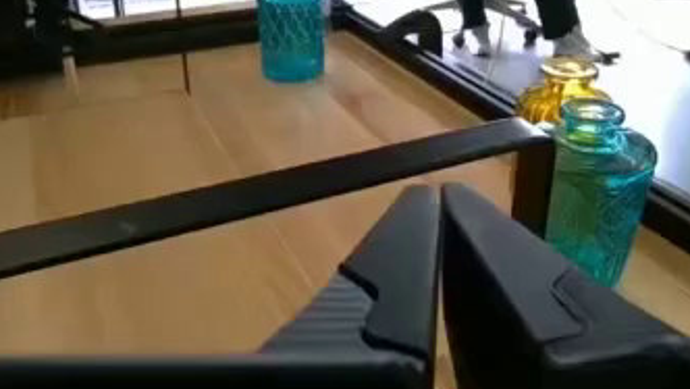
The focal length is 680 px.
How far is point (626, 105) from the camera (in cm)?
280.6
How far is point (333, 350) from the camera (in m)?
0.06
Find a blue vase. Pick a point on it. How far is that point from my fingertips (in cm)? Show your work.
Where the fingertips would meet: at (439, 212), depth ≈ 10.9 cm
Blue vase: at (289, 1), depth ≈ 65.2 cm
Forward = object depth - fingertip depth = 65.2 - 10.9 = 54.3 cm
Right of the fingertips ≈ -9.1 cm
Down from the fingertips ≈ -11.1 cm
Straight-line distance = sqrt(forward^2 + right^2 + down^2) = sqrt(54.3^2 + (-9.1)^2 + (-11.1)^2) = 56.2 cm
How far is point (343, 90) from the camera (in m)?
0.64
